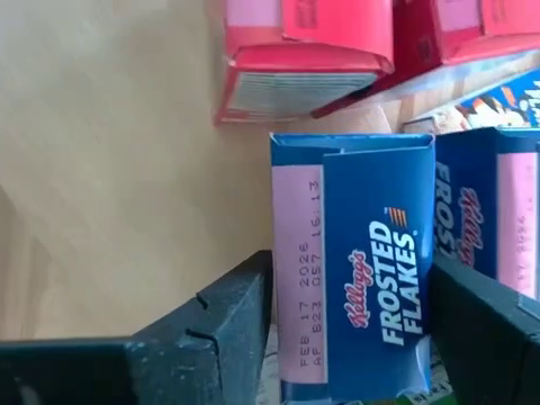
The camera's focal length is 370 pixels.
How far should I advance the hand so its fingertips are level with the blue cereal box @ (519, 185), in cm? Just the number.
0.8
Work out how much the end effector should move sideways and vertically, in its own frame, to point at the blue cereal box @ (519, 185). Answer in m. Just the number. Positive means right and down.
[+0.049, -0.023]
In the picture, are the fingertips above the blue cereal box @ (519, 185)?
no
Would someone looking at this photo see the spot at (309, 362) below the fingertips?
yes
